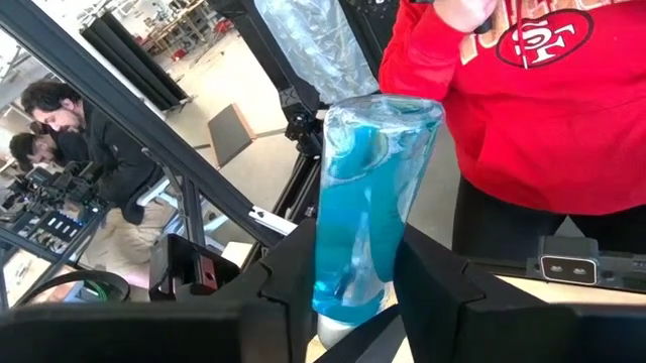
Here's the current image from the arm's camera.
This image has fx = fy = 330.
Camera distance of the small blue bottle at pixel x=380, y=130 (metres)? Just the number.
0.077
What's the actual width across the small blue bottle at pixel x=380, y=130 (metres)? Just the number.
0.025
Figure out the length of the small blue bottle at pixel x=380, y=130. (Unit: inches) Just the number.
2.9
